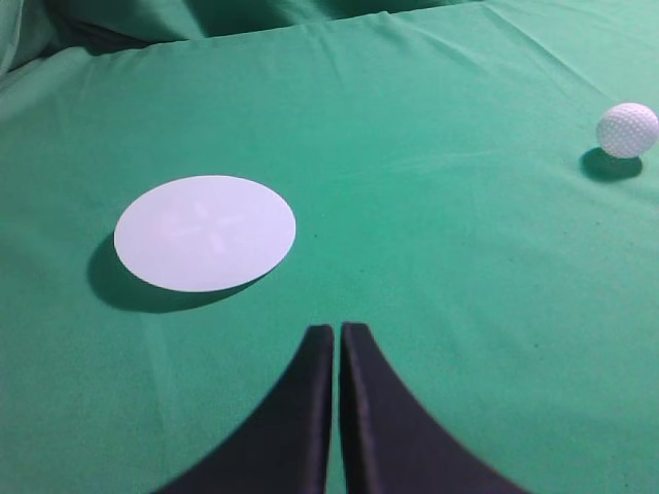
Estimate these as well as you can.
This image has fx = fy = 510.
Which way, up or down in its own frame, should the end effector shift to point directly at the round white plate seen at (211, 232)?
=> down
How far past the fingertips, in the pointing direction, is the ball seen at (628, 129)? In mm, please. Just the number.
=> 261
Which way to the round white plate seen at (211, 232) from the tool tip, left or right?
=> left
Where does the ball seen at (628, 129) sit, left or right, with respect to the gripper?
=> right
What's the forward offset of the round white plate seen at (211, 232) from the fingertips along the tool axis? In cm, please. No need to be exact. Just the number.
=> 22
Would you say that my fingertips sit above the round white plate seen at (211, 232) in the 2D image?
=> no
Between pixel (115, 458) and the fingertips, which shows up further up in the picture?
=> the fingertips
